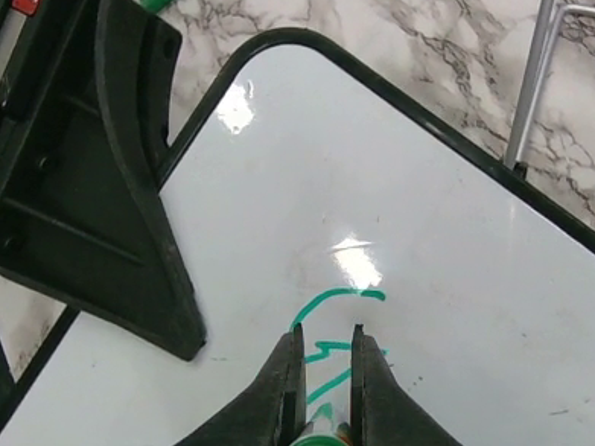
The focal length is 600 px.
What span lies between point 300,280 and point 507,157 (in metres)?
0.120

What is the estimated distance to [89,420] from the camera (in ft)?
0.727

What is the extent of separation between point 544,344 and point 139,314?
0.135 m

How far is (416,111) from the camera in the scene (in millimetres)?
193

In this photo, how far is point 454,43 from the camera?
338mm

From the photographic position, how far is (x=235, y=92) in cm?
20.9

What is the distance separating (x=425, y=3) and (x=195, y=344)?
247 millimetres

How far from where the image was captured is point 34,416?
228mm

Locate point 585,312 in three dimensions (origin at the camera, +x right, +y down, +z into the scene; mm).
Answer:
(88, 27, 174)

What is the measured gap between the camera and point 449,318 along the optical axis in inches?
7.32

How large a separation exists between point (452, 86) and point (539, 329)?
0.189 meters

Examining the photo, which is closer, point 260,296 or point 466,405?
point 466,405

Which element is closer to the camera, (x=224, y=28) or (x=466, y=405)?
(x=466, y=405)

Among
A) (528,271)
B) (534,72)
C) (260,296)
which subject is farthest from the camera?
(534,72)

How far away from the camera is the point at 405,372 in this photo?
0.189 m

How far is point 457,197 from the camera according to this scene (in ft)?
0.618

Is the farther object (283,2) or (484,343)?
(283,2)

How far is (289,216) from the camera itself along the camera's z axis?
20.4cm

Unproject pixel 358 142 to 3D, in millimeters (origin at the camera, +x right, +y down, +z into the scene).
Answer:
(20, -26, 198)

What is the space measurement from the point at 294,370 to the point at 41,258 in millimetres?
135

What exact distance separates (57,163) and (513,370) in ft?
0.545

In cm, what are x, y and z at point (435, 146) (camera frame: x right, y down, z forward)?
(4.5, -2.4, 19.1)

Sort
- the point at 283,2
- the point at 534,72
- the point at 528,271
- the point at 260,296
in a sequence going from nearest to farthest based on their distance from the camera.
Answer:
the point at 528,271, the point at 260,296, the point at 534,72, the point at 283,2
